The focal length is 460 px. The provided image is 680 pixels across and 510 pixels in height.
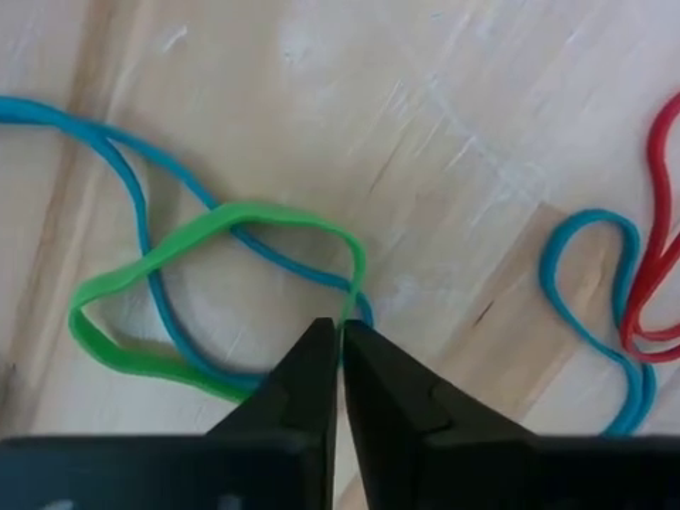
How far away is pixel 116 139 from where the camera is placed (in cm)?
8.2

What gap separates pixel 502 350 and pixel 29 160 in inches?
4.96

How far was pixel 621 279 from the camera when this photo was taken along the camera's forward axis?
0.439 feet

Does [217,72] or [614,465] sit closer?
[614,465]

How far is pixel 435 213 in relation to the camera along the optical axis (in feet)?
0.36

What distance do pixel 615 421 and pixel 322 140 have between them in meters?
0.14

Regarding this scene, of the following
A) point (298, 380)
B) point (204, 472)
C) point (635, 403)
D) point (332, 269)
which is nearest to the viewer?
point (204, 472)

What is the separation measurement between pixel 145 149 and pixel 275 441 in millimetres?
68

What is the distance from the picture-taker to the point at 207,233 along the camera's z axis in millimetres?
93

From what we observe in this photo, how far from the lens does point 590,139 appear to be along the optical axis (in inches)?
4.40

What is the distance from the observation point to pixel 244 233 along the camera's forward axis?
97 millimetres

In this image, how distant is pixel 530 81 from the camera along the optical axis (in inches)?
3.99

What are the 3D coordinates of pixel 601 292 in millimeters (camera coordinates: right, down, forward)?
(73, 11, 135)

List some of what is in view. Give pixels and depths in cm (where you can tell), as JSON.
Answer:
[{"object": "worktop", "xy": [438, 129], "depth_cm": 10.0}, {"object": "green band", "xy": [213, 225]}, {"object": "crossing blue band", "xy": [140, 211]}]

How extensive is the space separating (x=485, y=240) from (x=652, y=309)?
6.7cm

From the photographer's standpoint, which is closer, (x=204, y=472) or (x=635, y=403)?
(x=204, y=472)

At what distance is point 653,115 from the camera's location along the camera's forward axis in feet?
0.37

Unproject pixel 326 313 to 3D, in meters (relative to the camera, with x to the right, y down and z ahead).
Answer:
(-0.004, 0.014, 0.113)
